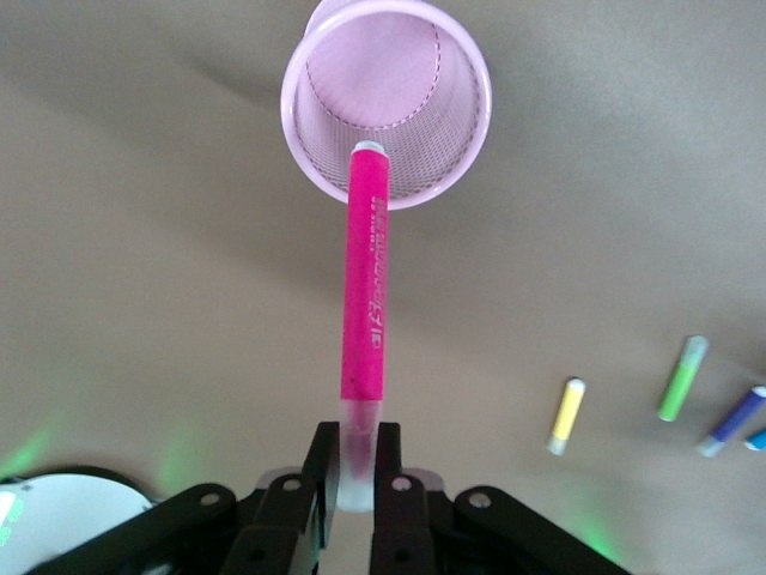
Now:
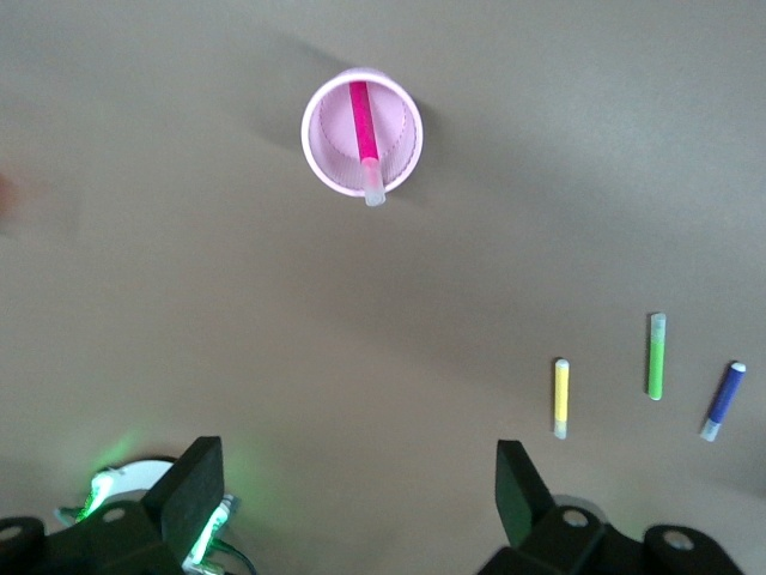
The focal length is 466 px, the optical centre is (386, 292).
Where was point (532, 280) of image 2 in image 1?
[563, 296]
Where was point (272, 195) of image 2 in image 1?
[227, 167]
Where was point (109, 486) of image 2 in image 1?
[10, 503]
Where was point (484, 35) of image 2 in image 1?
out of view
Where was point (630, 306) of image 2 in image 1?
[669, 328]
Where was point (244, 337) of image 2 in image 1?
[187, 344]
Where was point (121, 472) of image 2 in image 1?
[26, 486]
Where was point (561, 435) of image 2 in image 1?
[557, 451]
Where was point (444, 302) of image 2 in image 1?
[451, 315]
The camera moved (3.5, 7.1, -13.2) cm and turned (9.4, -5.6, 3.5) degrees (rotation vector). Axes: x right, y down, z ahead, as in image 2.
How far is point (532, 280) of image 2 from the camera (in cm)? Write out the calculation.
In image 1: (563, 296)
Lens distortion: small
With the camera's turn undone = (563, 296) rotated by (-9.4, 5.6, -3.5) degrees = (623, 362)
Shift in x = 623 - 532 = 91 px
Pixels from centre = 623 - 386 = 237 px
Depth = (focal length * move right - pixels from centre * move ahead) / shift = (466 * 3.5 - 237 * (-13.2)) / 91 = (1631 - (-3128.4)) / 91 = 4759.4 / 91 = 52.3 cm
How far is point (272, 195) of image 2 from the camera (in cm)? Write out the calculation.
In image 1: (227, 167)
Lens distortion: small
With the camera's turn undone = (227, 167) rotated by (-9.4, 5.6, -3.5) degrees = (275, 256)
Shift in y = 256 - 195 = 61 px
Pixels from centre = 256 - 292 = -36 px
Depth = (focal length * move down - pixels from centre * move ahead) / shift = (466 * 7.1 - (-36) * (-13.2)) / 61 = (3308.6 - 475.2) / 61 = 2833.4 / 61 = 46.4 cm
